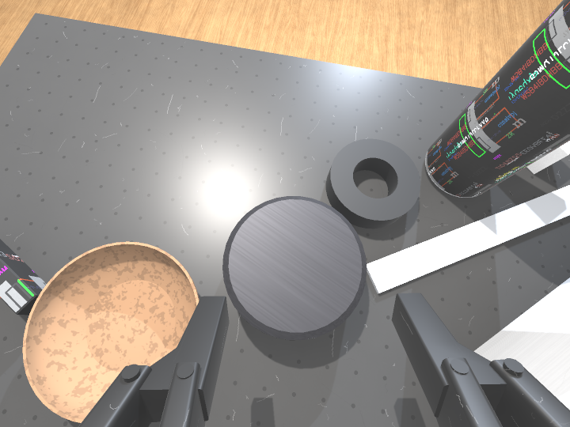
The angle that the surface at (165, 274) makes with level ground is 35°.
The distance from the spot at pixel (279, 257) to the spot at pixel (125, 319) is 4.2 inches.
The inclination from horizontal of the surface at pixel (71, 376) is 41°.
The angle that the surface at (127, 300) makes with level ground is 0°.
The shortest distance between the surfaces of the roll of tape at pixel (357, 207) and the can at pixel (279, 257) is 0.4 inches.
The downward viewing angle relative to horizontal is 70°.
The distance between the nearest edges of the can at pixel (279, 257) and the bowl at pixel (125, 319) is 0.7 inches.
